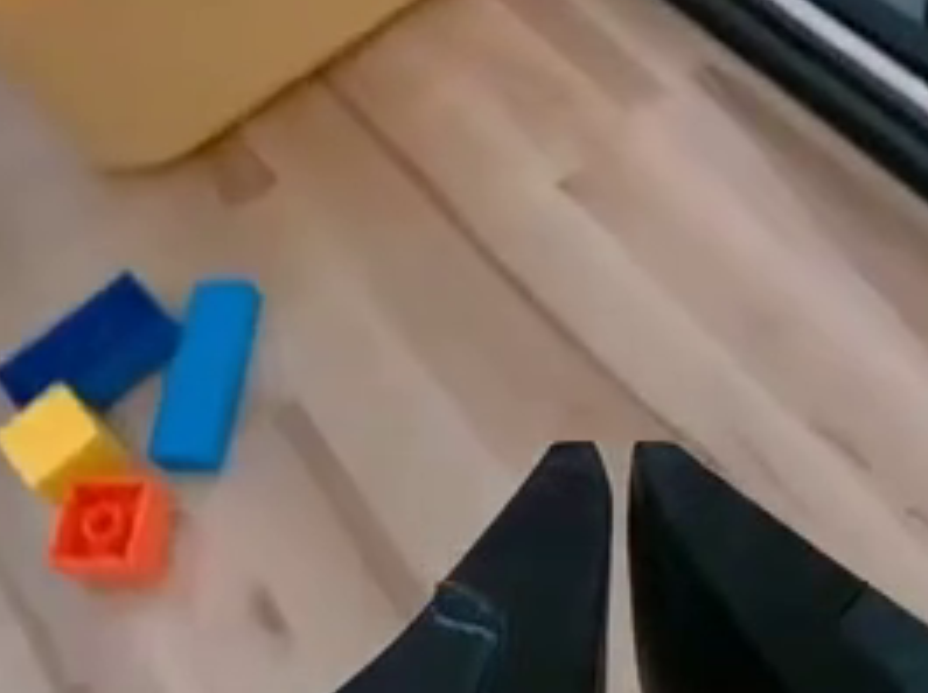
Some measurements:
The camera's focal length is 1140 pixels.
Query: Suppose the planner mirrors the frame horizontally. Which side, left or right, holds the orange cube located at (117,519)?
(A) left
(B) right
Result: B
Query: If the image were mirrored left to right before planning, on which side, left or right, would the orange cube located at (117,519) appear?
(A) left
(B) right
Result: B
